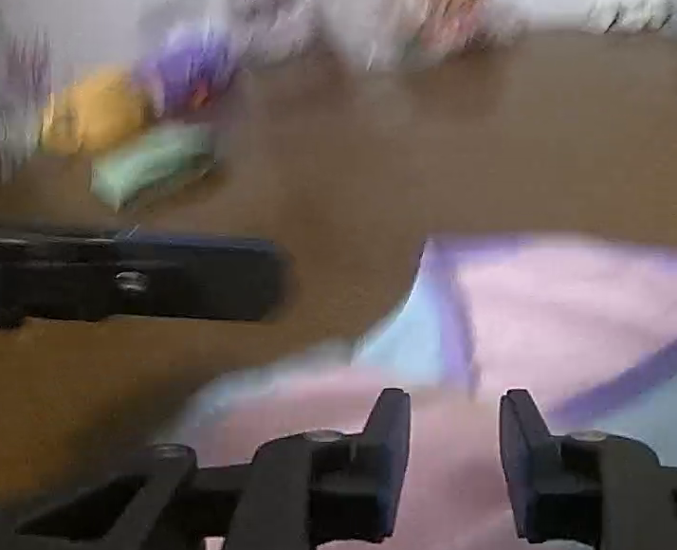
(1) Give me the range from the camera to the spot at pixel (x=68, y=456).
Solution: 28 cm.
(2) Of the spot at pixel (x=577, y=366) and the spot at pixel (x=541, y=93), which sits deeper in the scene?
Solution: The spot at pixel (x=541, y=93).
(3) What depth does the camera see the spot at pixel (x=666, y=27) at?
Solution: 58 cm.
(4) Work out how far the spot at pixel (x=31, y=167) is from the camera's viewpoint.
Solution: 72 cm.
